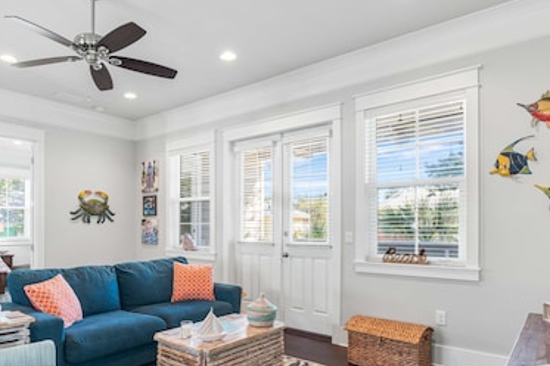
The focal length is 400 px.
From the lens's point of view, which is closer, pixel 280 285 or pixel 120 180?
pixel 280 285

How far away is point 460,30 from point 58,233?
5073 mm

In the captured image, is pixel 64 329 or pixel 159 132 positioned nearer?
pixel 64 329

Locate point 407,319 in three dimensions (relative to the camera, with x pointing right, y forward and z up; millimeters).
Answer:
(1178, 3640, -1253)

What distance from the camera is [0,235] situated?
26.5ft

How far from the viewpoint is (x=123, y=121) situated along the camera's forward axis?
6.09 m

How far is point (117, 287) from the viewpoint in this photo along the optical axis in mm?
3506

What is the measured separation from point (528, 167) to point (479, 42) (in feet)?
3.58

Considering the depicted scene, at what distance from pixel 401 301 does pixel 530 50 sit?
7.29 ft

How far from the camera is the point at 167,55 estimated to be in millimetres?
3970

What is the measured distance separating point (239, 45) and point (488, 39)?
206 cm

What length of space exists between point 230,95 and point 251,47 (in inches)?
49.9

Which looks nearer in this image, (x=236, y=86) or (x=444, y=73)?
(x=444, y=73)

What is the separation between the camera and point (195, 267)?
13.2 ft

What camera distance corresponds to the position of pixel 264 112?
16.1 feet

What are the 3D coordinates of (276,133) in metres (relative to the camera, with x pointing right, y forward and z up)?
(-0.02, 4.83, 0.56)

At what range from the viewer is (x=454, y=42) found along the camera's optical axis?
3.68 meters

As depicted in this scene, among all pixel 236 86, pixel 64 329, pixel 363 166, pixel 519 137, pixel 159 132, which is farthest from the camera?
pixel 159 132

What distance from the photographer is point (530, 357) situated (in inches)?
66.2

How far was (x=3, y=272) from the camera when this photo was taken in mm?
6388

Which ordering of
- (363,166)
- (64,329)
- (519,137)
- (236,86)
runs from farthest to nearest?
(236,86)
(363,166)
(519,137)
(64,329)

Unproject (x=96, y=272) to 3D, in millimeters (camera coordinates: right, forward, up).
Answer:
(-1657, 3406, -825)

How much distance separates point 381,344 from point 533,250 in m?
1.34
